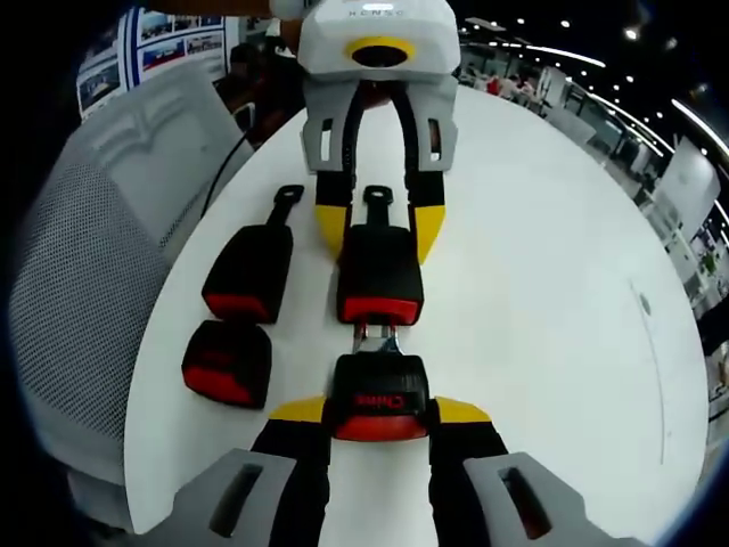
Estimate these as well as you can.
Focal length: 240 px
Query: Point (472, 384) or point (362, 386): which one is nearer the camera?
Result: Point (362, 386)
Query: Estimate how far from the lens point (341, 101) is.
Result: 4.5 inches
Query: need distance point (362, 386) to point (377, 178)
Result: 9.2 inches
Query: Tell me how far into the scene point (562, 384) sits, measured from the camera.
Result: 5.6 inches
